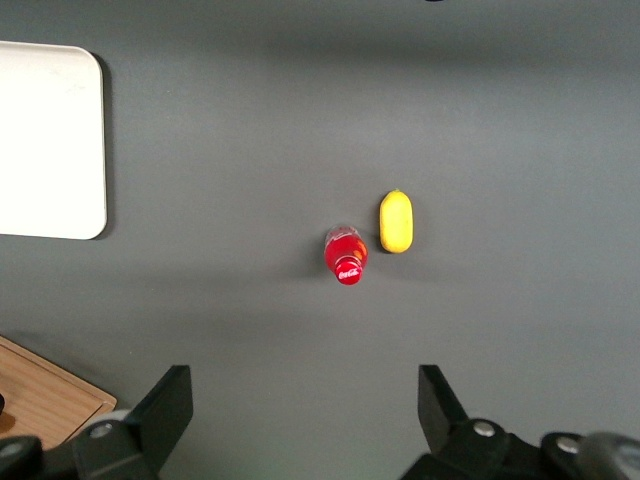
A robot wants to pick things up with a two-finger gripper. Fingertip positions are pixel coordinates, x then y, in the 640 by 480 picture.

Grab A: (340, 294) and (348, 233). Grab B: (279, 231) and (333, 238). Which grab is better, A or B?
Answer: A

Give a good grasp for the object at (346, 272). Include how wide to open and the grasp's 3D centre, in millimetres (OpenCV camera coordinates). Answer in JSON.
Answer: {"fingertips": [[323, 265], [369, 259]], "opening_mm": 51, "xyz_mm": [24, 24, 423]}

